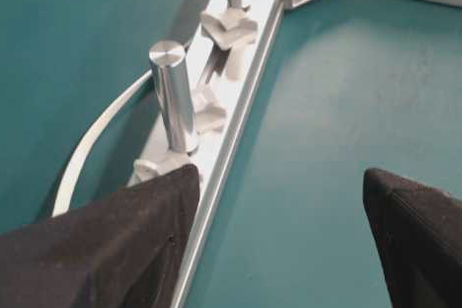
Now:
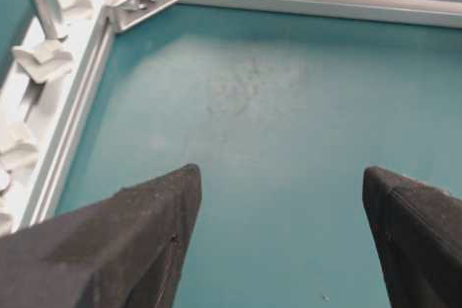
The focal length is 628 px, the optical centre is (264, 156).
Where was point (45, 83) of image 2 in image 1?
[230, 50]
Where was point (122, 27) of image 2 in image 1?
[293, 4]
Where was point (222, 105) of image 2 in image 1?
[391, 92]
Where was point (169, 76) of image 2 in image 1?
[337, 58]
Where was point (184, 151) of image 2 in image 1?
[353, 134]
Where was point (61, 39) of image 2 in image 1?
[245, 9]
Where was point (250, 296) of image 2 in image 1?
hidden
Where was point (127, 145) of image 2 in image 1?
[296, 122]
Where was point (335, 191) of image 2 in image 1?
out of view
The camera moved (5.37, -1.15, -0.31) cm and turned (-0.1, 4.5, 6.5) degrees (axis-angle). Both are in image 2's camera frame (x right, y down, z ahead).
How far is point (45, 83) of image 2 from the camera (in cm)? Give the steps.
In image 1: (230, 50)
Lens distortion: small
With the camera's turn undone = (230, 50) rotated by (0.1, -4.5, -6.5) degrees = (168, 55)
Disparity in x = 168 - 45 = 123 px
Pixels from centre = 168 - 264 = -96 px
Depth = (focal length × move right - pixels from centre × move ahead) / disparity = (628 × 5.37 - (-96) × (-0.31)) / 123 = (3372.36 - 29.76) / 123 = 3342.6 / 123 = 27.2 cm
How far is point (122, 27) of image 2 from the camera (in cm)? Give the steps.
In image 1: (293, 4)
Lens distortion: small
With the camera's turn undone = (293, 4) rotated by (0.1, -4.5, -6.5) degrees = (226, 3)
Disparity in x = 226 - 122 = 104 px
Pixels from centre = 226 - 264 = -38 px
Depth = (focal length × move right - pixels from centre × move ahead) / disparity = (628 × 5.37 - (-38) × (-0.31)) / 104 = (3372.36 - 11.78) / 104 = 3360.58 / 104 = 32.3 cm
